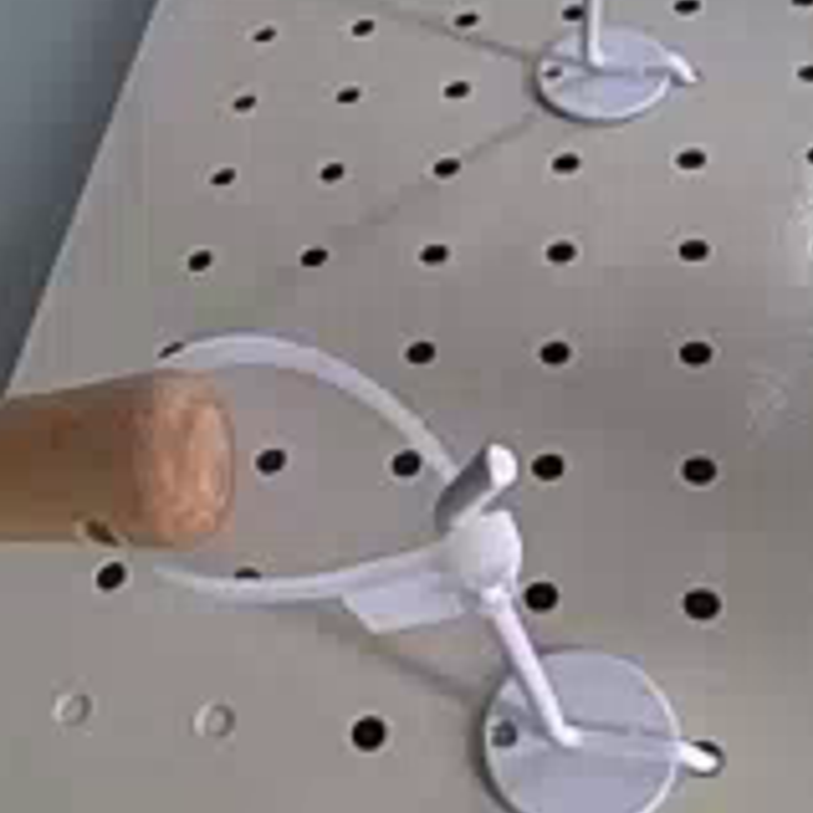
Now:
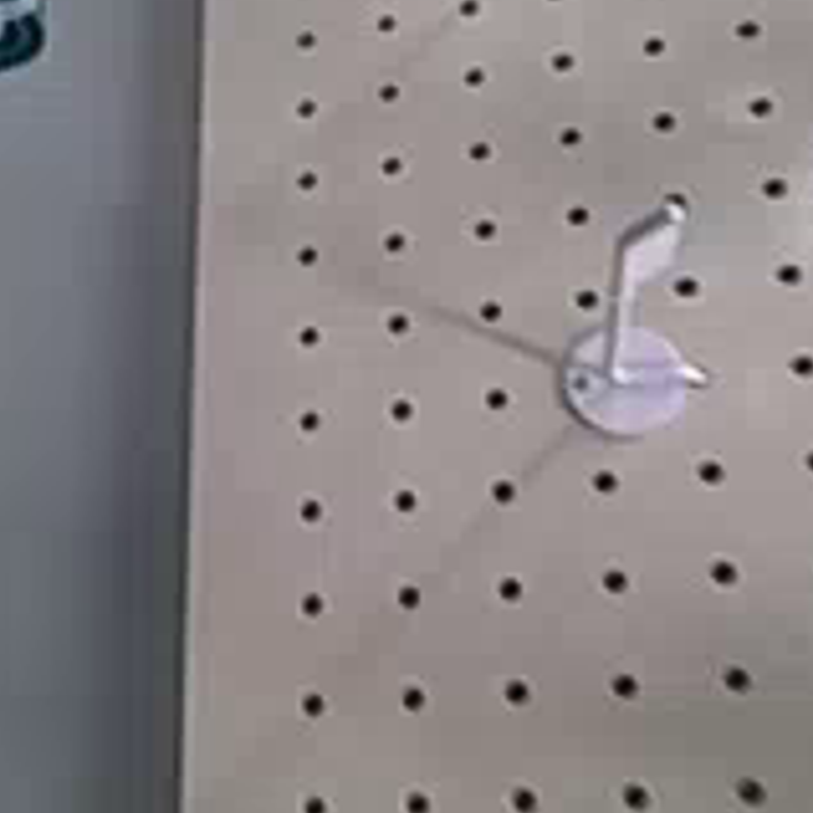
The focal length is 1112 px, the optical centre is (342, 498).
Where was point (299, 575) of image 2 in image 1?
[194, 235]
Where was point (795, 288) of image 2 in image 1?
[809, 11]
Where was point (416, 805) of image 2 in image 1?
[269, 461]
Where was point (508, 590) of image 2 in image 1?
[433, 261]
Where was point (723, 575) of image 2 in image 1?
[693, 262]
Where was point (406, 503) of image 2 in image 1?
[334, 181]
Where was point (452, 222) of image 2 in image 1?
out of view
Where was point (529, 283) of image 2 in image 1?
[514, 0]
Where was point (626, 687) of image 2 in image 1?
[557, 362]
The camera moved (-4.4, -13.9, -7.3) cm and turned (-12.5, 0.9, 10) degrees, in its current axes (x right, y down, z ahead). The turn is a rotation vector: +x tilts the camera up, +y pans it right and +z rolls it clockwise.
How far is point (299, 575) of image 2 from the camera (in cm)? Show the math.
Match in image 1: (194, 235)
Lens distortion: small
Without the rotation = (194, 235) rotated by (12.5, -0.9, -10) degrees = (95, -4)
Disparity in y = -4 − 575 = -579 px
Pixels from centre = -4 − 498 = -502 px
Depth = (focal length × move down − pixels from centre × move ahead) / disparity = (1112 × (-13.9) − (-502) × (-7.3)) / (-579) = (-15456.8 − 3664.6) / (-579) = -19121.4 / (-579) = 33.0 cm
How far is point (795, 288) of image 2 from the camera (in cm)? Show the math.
Match in image 1: (809, 11)
Lens distortion: small
Without the rotation = (809, 11) rotated by (12.5, -0.9, -10) degrees = (727, -397)
Disparity in y = -397 − 288 = -685 px
Pixels from centre = -397 − 498 = -895 px
Depth = (focal length × move down − pixels from centre × move ahead) / disparity = (1112 × (-13.9) − (-895) × (-7.3)) / (-685) = (-15456.8 − 6533.5) / (-685) = -21990.3 / (-685) = 32.1 cm
